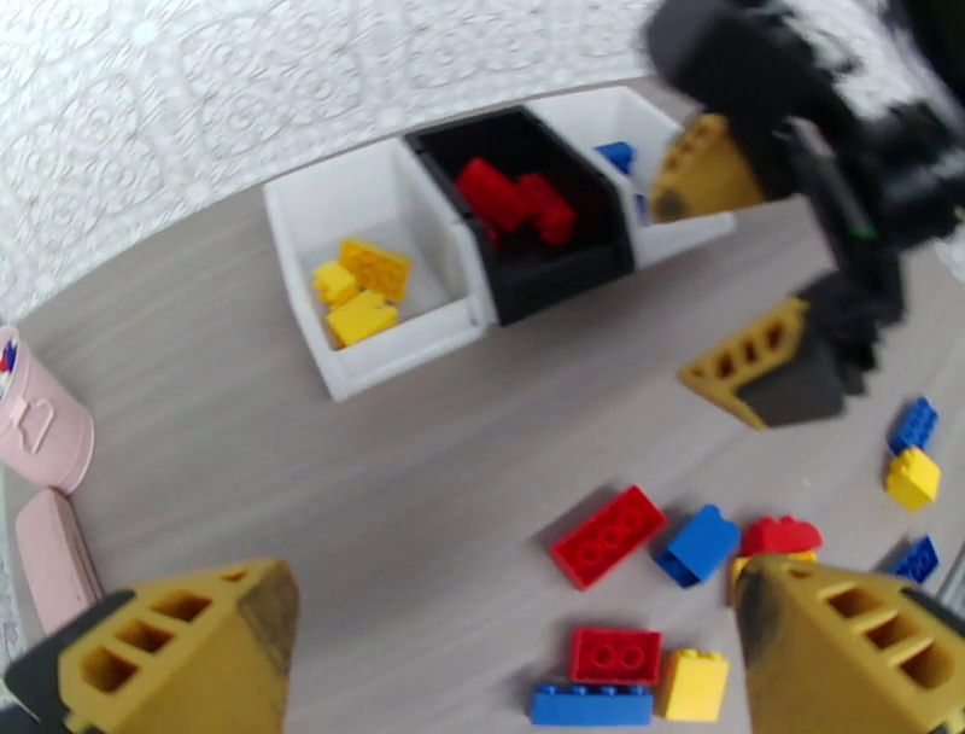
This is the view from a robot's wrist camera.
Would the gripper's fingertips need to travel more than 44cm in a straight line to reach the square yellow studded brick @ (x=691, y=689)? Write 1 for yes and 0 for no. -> 0
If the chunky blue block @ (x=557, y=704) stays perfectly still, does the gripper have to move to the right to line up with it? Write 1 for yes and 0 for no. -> 1
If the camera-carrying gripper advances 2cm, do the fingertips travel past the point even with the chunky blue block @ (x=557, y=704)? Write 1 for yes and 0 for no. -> 0
